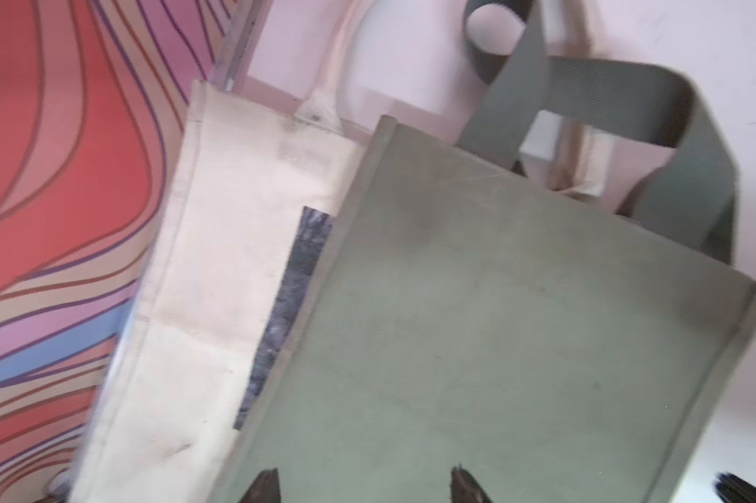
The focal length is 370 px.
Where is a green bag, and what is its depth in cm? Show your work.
Position in the image: (487, 333)
Opposite edges: (324, 250), (697, 439)
Apparent size = sqrt((697 - 324)**2 + (439 - 250)**2) = 418 px
Physical size ~ 26.0 cm
Distance = focal length * physical size / apparent size = 370 * 26.0 / 418 = 23.0 cm
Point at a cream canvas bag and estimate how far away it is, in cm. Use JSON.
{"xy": [221, 305], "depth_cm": 27.6}
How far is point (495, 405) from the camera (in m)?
0.240
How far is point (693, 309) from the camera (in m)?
0.220
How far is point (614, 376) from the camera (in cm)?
23.0
